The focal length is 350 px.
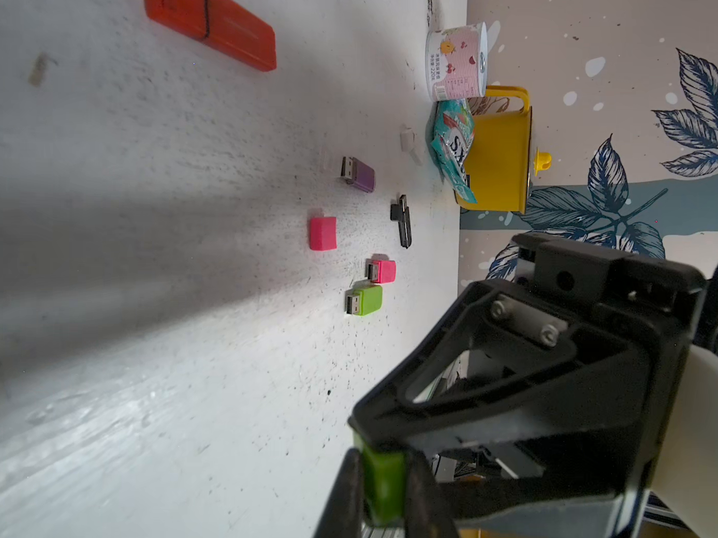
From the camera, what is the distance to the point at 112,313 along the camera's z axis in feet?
0.35

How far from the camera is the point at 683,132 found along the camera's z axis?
55.6 cm

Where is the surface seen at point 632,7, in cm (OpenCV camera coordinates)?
(48.6, -43.4, 57.7)

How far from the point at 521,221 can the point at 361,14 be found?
0.57 meters

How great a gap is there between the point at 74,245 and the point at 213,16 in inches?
3.33

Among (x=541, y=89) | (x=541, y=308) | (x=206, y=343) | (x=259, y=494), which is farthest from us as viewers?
(x=541, y=89)

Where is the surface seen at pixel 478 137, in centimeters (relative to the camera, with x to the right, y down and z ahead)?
(20.0, -20.5, 56.5)

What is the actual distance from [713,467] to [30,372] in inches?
7.33

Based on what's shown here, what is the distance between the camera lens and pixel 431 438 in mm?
89

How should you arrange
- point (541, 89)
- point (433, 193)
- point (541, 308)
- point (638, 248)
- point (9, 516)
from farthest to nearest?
1. point (541, 89)
2. point (638, 248)
3. point (433, 193)
4. point (541, 308)
5. point (9, 516)

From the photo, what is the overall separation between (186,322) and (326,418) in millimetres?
131

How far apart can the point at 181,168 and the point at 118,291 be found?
4.4 centimetres

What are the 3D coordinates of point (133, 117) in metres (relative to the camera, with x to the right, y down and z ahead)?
(-0.068, -0.043, 0.109)

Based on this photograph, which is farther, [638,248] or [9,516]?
[638,248]

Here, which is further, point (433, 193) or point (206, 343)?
point (433, 193)

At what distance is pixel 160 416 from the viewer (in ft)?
0.41

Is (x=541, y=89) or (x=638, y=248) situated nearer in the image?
(x=638, y=248)

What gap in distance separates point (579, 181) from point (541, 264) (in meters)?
0.64

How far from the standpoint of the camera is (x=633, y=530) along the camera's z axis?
0.381 feet

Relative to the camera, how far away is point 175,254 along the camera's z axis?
0.412 ft

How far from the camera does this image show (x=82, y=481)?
104 millimetres

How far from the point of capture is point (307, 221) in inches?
7.82

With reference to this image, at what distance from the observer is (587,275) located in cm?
11.3
